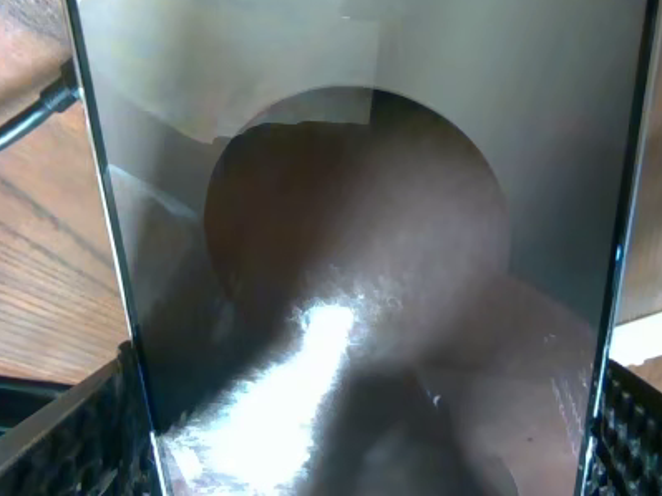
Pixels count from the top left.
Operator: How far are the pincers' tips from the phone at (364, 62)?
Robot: 5.7 centimeters
